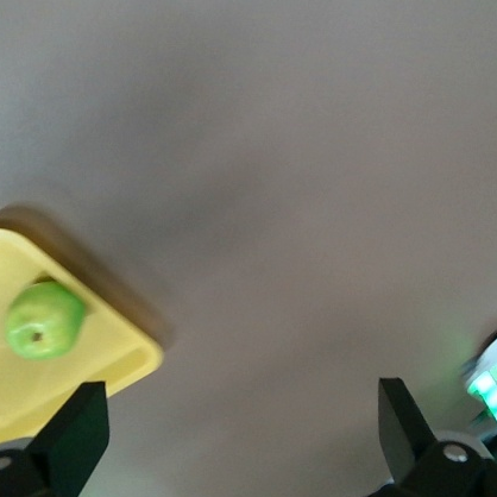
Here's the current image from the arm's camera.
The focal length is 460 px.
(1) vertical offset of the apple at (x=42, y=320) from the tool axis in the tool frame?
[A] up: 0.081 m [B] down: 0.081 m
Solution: B
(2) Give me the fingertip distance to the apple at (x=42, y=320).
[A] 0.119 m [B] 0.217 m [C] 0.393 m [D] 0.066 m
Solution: C
